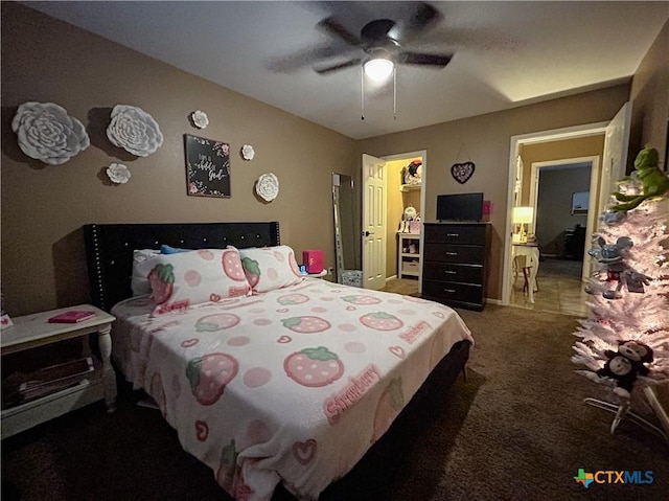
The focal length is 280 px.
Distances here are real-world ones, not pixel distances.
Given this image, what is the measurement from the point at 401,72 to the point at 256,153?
167 cm

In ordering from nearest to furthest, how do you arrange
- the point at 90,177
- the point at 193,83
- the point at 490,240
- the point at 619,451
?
the point at 619,451
the point at 90,177
the point at 193,83
the point at 490,240

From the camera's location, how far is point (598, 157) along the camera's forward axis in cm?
457

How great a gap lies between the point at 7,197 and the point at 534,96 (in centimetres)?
464

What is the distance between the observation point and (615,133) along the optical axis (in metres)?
2.64

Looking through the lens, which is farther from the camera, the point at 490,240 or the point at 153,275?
the point at 490,240

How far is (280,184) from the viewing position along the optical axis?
3.41 m

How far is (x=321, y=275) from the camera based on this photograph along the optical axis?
3.37 meters

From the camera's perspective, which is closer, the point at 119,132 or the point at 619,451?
the point at 619,451

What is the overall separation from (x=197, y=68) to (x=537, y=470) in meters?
3.59

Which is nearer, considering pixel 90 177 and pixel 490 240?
pixel 90 177

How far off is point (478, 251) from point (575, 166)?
649 centimetres

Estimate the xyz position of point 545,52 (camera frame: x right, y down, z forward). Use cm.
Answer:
(171, -160, 226)

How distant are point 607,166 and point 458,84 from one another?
1.76m

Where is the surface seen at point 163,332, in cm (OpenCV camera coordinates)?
(-91, 43, 148)

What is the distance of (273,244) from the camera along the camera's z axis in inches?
128

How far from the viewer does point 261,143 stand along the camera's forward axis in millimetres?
3162

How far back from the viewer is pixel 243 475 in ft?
2.95

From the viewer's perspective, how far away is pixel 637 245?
5.16 feet

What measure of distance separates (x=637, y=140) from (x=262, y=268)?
348 centimetres

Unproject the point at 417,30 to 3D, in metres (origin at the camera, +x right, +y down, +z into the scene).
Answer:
(0.59, -1.55, 1.98)

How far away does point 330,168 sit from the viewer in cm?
417

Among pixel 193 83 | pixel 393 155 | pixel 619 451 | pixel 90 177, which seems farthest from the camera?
pixel 393 155
